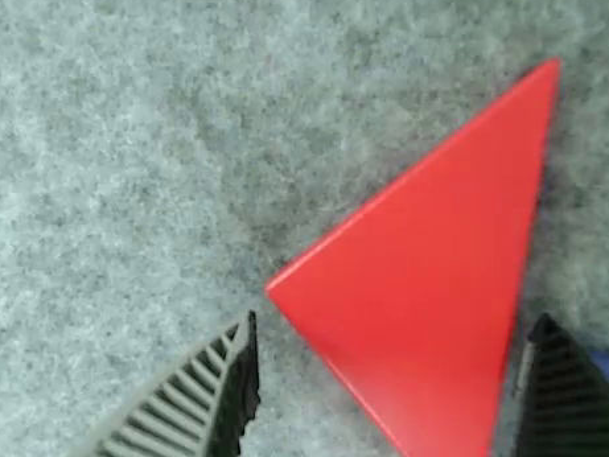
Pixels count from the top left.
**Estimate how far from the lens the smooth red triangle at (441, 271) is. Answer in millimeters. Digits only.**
112

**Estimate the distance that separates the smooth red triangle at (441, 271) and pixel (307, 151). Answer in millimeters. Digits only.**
35

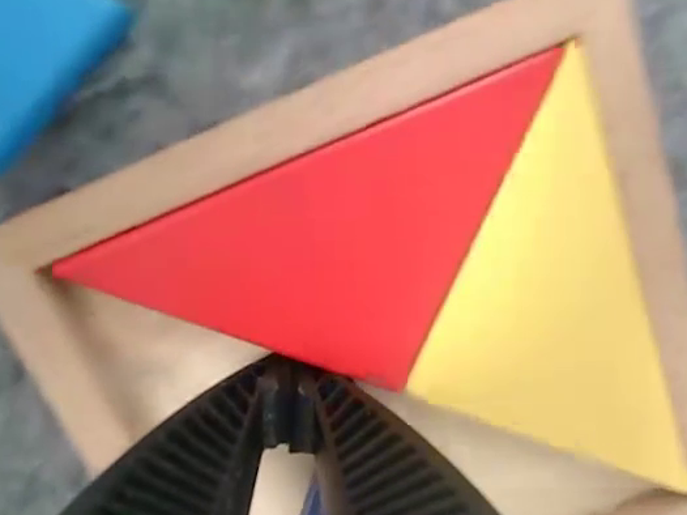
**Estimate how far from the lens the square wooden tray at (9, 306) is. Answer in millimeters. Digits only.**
104

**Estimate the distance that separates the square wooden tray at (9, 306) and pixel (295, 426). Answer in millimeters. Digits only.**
56

